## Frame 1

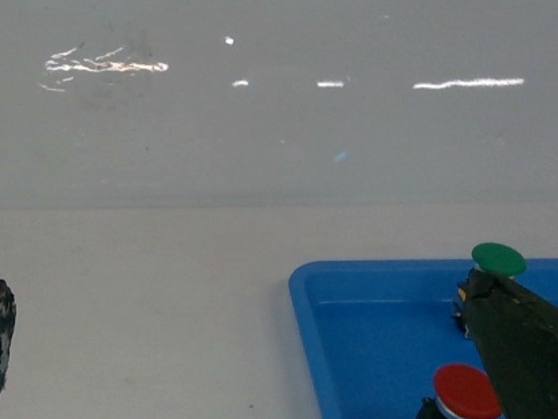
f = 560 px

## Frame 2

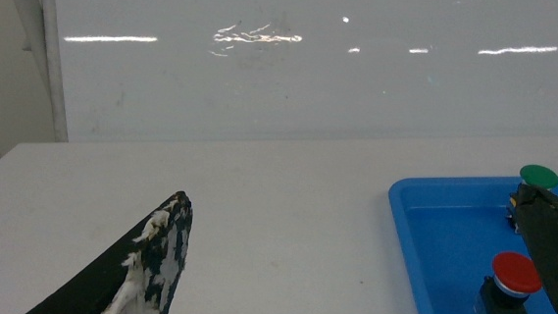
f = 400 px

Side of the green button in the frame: right.
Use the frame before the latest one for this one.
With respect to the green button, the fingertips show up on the left side of the frame.
